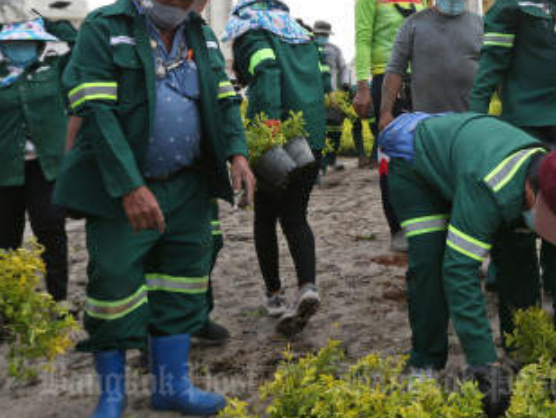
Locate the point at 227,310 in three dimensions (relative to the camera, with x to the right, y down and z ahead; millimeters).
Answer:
(-299, 670, 4914)

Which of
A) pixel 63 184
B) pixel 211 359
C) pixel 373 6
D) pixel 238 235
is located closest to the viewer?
pixel 63 184

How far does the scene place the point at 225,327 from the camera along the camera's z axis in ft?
15.0

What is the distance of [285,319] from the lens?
13.7 ft

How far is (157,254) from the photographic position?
349 centimetres

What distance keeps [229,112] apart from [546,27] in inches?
71.5

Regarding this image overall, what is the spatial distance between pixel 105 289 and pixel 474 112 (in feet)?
6.67

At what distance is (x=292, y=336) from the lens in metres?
4.20

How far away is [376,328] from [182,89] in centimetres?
182

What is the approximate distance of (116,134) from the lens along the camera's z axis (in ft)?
10.1

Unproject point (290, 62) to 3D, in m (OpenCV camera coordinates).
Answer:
(0.09, -0.97, 4.47)

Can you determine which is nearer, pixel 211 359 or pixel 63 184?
pixel 63 184

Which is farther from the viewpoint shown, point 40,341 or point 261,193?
point 261,193

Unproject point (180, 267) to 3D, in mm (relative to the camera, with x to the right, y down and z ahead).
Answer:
(-428, 262, 3458)

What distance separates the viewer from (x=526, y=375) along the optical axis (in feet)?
8.08

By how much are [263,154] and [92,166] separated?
1.09 metres

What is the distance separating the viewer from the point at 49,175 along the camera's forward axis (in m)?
4.63

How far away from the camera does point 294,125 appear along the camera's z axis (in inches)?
164

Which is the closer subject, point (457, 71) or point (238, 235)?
point (457, 71)

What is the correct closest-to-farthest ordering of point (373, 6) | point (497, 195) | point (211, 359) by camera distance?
point (497, 195), point (211, 359), point (373, 6)

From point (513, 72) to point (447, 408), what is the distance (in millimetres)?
2110

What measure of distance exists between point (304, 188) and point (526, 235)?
5.33 feet

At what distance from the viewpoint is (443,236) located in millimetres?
3005
